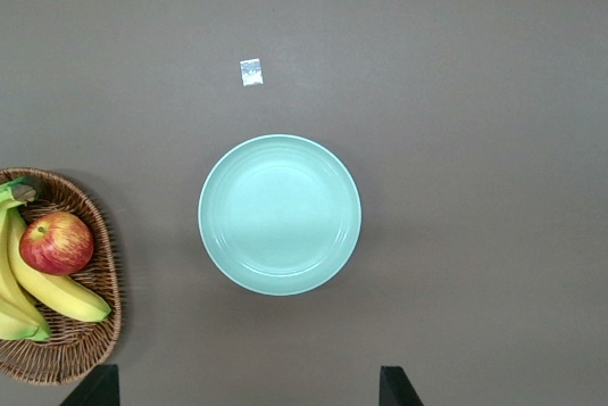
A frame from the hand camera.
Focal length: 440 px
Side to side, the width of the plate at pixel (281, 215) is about 198 millimeters.
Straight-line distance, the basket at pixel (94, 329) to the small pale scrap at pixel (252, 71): 384 millimeters.
